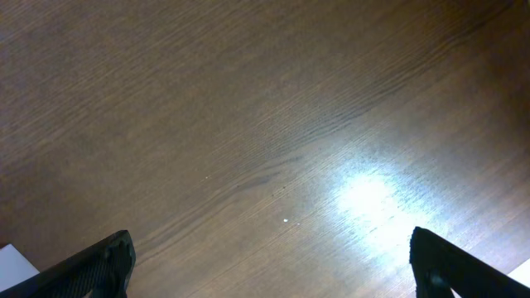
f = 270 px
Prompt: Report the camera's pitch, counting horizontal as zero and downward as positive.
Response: 75°

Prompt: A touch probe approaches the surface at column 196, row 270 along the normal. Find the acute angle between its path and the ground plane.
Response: 90°

